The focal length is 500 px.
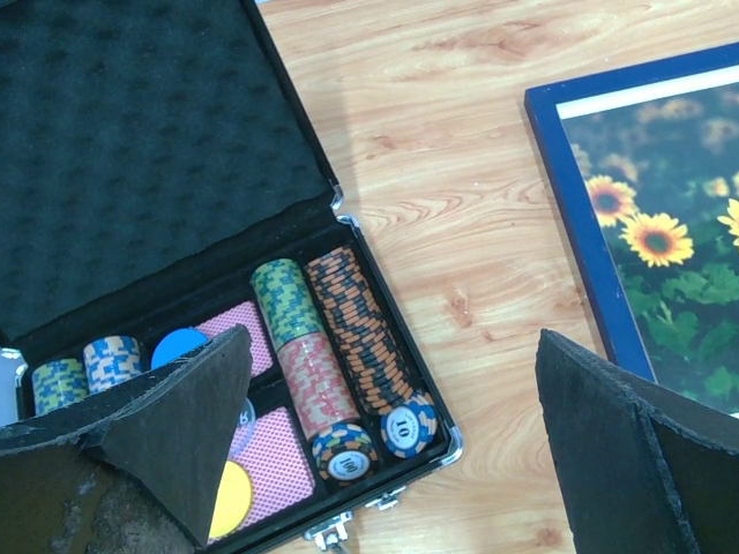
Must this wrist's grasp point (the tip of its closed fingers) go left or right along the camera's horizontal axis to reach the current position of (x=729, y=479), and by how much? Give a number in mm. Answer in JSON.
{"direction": "right", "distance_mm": 40}

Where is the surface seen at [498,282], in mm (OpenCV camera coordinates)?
(104, 4, 396)

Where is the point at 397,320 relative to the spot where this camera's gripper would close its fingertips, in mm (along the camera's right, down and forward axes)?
(14, 13, 214)

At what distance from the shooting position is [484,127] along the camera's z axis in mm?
458

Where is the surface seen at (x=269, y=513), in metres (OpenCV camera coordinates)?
(-0.067, 0.160, 0.338)

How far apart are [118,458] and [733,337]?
389 millimetres

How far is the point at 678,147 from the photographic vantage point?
1.311ft

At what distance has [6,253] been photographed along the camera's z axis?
37.2 centimetres

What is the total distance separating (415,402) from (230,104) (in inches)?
9.53

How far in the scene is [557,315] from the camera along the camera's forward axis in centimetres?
37.6

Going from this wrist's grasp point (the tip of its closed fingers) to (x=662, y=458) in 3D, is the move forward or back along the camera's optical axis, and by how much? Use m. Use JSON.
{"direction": "back", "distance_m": 0.072}

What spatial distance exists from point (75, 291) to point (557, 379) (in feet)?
1.29

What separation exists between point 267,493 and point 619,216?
336 millimetres

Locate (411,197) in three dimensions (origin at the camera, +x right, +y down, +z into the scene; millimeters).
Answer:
(38, -70, 443)

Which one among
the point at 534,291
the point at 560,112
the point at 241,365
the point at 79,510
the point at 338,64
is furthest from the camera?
the point at 338,64

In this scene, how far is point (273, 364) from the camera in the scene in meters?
0.39

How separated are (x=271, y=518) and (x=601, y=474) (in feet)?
0.94

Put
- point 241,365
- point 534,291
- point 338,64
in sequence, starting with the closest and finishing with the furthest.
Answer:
point 241,365 < point 534,291 < point 338,64

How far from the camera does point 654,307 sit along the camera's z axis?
0.35 m

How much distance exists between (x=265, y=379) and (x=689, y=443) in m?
0.34

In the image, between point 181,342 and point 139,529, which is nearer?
point 139,529

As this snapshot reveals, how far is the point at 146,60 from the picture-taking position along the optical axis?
1.058 feet

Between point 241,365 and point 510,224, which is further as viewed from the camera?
point 510,224

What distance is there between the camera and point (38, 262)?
382 mm

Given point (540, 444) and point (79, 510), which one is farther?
point (540, 444)

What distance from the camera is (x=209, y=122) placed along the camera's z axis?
35.6 centimetres

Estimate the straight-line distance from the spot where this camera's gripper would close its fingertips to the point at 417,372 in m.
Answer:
0.21
